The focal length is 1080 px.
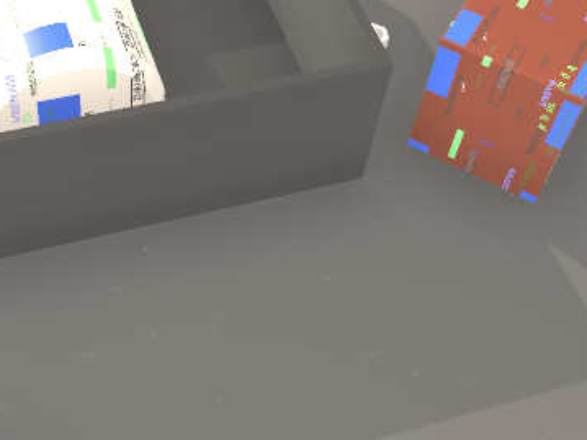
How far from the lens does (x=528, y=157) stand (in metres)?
0.485

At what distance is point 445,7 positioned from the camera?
0.577 m

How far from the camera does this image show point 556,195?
20.05 inches

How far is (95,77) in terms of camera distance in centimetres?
42.2
